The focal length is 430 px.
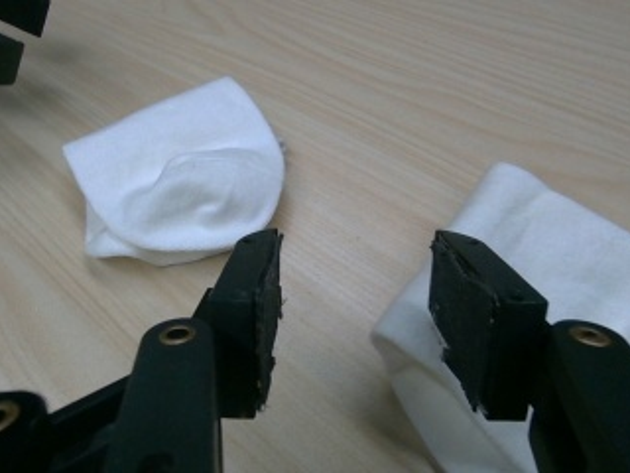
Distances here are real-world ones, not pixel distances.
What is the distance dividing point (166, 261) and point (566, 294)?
13.8 cm

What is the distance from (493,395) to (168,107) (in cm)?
17.8

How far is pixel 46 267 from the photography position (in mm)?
170

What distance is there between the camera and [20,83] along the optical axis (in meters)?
0.246

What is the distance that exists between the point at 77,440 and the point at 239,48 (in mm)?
244

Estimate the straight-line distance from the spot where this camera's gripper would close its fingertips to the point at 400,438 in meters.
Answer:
0.059

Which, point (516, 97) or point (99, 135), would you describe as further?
point (516, 97)

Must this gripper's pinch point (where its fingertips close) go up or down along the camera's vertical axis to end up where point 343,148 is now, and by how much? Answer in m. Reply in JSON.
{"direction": "up", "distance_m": 0.048}

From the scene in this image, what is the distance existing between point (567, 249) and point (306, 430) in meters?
0.099

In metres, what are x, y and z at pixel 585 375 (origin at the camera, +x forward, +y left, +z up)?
(0.058, -0.037, -0.019)

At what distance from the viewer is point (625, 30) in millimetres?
257

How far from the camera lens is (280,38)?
0.868ft

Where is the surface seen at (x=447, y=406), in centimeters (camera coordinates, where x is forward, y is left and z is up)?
(12.3, -3.8, -4.9)

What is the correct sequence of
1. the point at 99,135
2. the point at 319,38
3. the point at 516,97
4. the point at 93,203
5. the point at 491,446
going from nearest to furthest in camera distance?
the point at 491,446, the point at 93,203, the point at 99,135, the point at 516,97, the point at 319,38

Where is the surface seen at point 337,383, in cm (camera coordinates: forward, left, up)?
(13.8, -0.7, -4.7)

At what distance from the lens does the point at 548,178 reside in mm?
187

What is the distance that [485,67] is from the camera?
0.238 m

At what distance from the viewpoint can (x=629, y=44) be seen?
9.78 inches

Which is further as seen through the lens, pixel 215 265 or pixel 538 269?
pixel 215 265

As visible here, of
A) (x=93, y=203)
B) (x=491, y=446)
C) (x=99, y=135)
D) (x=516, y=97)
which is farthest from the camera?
(x=516, y=97)

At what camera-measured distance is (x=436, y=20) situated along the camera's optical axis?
10.67 inches

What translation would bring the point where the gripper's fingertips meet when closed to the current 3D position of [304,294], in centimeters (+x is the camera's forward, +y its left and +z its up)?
(4.6, 1.4, -1.5)

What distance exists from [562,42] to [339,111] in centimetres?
14.7

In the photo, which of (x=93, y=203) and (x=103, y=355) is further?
(x=93, y=203)

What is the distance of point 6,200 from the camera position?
7.57 inches

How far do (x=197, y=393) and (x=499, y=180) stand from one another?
0.123m

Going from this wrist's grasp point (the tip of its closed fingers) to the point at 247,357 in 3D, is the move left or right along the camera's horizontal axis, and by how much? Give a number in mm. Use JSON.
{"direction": "left", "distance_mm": 21}
